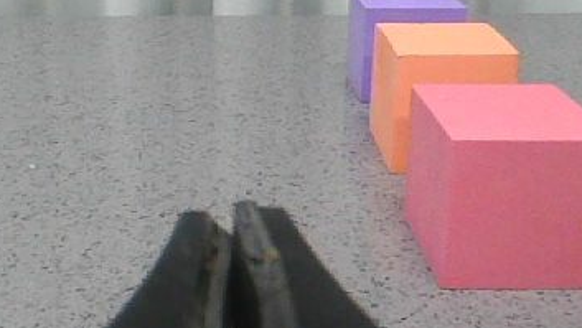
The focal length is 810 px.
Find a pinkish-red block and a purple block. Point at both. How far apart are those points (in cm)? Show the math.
Pinkish-red block: at (515, 168), depth ≈ 28.5 cm
Purple block: at (371, 4), depth ≈ 48.2 cm
Gap across the image ≈ 7.8 cm
Depth gap = 48.2 − 28.5 = 19.7 cm
Distance = √(gap across the image² + depth gap²) = √(7.8² + 19.7²) = 21.2 cm
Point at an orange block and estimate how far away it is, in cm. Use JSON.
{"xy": [434, 50], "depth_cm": 38.5}
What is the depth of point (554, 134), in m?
0.286
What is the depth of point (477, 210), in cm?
29.0
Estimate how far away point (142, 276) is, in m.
0.307
